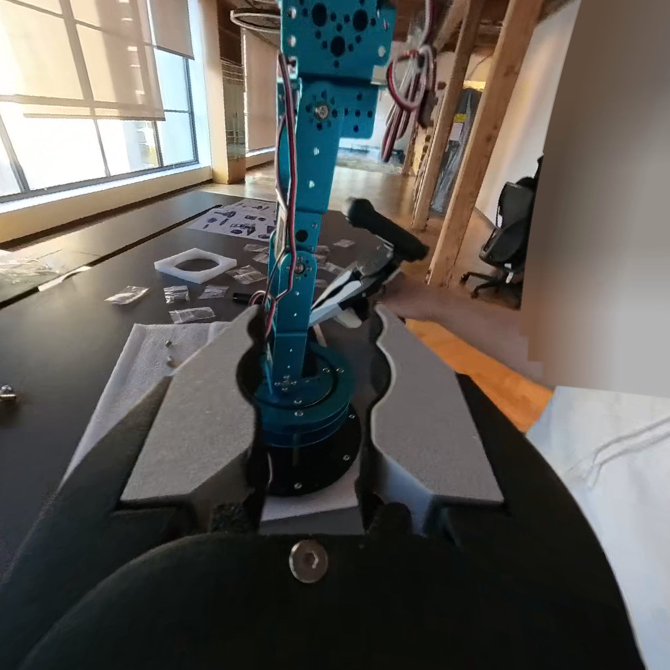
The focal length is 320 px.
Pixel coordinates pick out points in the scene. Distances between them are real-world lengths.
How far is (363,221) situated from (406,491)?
376mm

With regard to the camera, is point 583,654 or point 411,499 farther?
point 411,499

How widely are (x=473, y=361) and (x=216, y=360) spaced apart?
2.509 m

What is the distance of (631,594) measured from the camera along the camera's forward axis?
22.7 cm

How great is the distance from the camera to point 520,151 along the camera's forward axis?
5067 millimetres

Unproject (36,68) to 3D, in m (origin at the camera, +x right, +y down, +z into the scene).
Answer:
(-3.063, -2.730, 3.168)

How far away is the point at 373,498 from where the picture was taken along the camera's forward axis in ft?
0.967

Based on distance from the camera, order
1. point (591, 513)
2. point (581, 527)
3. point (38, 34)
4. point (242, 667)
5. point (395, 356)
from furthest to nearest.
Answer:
point (38, 34) > point (591, 513) > point (395, 356) > point (581, 527) > point (242, 667)

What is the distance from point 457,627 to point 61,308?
63.3 cm

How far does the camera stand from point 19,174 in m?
3.195

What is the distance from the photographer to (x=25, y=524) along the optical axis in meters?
0.242

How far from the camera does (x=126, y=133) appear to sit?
443.0cm

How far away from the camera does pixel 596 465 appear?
0.277 m

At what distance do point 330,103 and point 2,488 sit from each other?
38.8 cm

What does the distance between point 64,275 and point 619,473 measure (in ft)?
2.665

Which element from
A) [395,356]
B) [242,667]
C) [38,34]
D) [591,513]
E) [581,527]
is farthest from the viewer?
[38,34]

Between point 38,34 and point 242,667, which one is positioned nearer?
point 242,667

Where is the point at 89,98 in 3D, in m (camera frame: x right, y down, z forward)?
(-2.988, -2.867, 3.779)

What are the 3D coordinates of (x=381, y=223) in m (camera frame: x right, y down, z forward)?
(0.057, -0.138, 0.407)

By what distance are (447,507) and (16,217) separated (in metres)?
4.419

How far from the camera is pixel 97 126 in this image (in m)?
3.963

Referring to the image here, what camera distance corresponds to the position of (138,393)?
0.362m

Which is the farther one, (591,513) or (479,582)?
(591,513)
